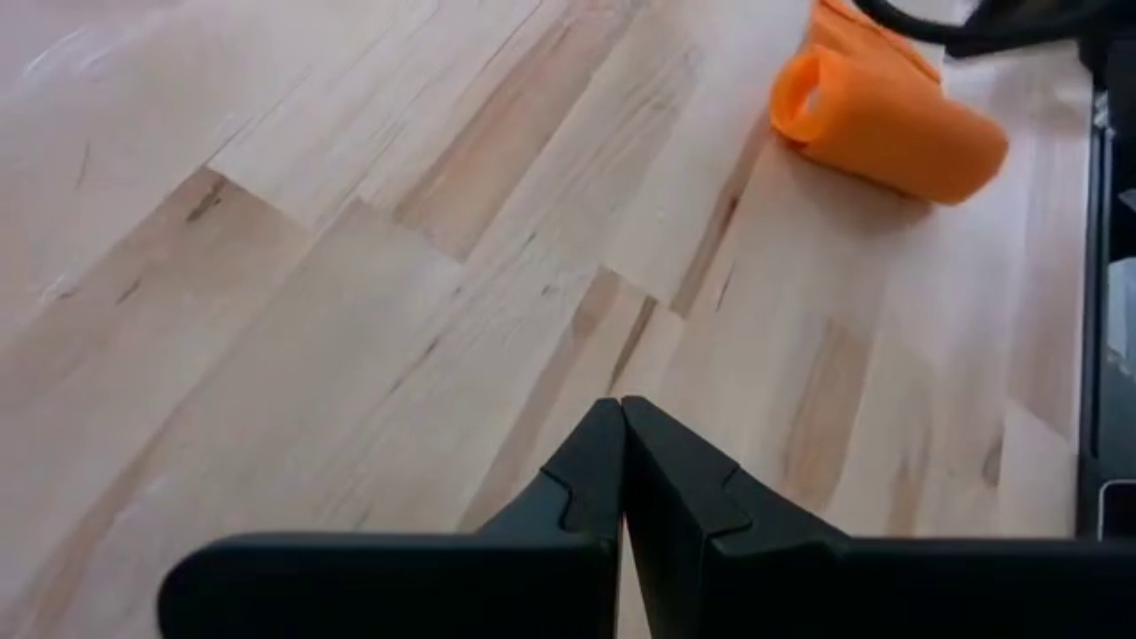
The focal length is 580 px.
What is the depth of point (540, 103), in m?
0.241
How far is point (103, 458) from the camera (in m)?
0.152
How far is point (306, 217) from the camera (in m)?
0.191
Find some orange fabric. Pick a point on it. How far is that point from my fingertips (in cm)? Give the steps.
Where the fingertips would meet: at (625, 426), depth ≈ 11.0 cm
Orange fabric: at (861, 112), depth ≈ 26.6 cm
Ahead = object depth - fingertip depth = 26.6 - 11.0 = 15.6 cm
Right of the fingertips ≈ 12.5 cm
Down from the fingertips ≈ -11.8 cm
Distance = sqrt(ahead^2 + right^2 + down^2) = sqrt(15.6^2 + 12.5^2 + (-11.8)^2) = 23.2 cm
